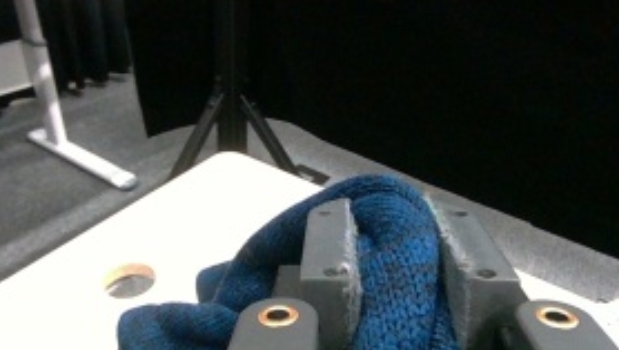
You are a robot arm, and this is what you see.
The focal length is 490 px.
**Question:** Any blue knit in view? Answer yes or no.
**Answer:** Yes

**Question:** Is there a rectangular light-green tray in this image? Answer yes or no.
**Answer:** No

